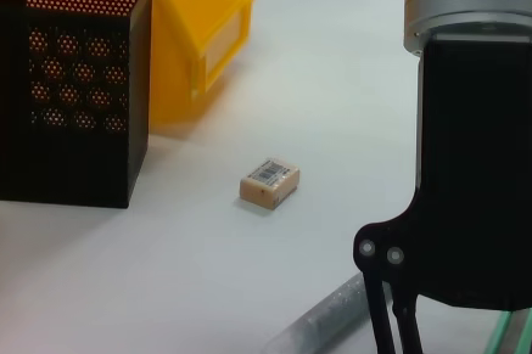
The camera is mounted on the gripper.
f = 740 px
If your eyes travel down the frame, which of the tan eraser at pixel (267, 183) or the grey-white glue stick at pixel (314, 326) is the final one they meet? the grey-white glue stick
In a top-to-bottom list of what's in the photo, would the grey-white glue stick at pixel (314, 326) be placed ahead of the tan eraser at pixel (267, 183)? no
